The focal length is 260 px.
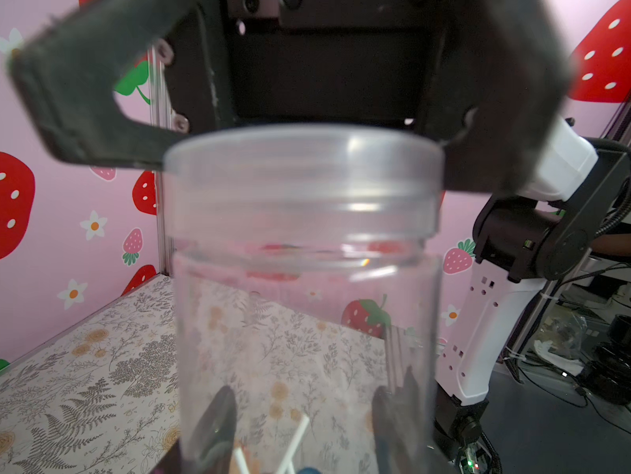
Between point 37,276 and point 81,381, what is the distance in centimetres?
21.4

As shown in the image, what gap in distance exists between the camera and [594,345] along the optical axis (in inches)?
26.42

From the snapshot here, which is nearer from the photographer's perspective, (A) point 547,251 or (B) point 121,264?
(A) point 547,251

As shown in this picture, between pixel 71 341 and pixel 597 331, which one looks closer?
pixel 71 341

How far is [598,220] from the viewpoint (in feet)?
0.90

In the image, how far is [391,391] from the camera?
0.768 ft

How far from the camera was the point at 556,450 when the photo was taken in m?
0.49

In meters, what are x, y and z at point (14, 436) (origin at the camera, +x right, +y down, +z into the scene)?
(-0.439, 0.271, 0.358)

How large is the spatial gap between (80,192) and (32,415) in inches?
15.15

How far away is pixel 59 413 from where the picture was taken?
15.61 inches

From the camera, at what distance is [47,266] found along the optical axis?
0.50 m

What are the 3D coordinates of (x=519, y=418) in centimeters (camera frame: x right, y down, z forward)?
(41.3, 34.5, 53.9)

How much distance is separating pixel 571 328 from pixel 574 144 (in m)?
0.76

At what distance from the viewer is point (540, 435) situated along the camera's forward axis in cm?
51.1

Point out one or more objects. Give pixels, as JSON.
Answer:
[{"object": "jar", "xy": [307, 312]}]

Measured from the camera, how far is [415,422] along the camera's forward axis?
0.40m

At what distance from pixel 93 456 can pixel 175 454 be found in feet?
1.55

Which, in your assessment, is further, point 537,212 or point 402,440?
point 537,212
